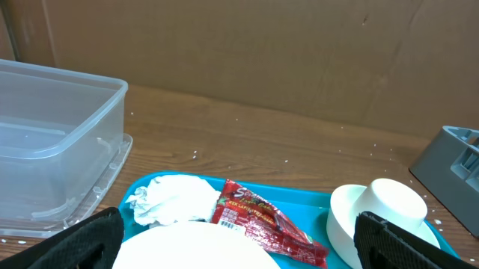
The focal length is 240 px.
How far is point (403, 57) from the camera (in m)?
0.551
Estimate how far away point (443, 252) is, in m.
0.063
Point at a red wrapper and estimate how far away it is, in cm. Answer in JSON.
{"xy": [247, 214], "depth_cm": 28.1}
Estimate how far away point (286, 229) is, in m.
0.273
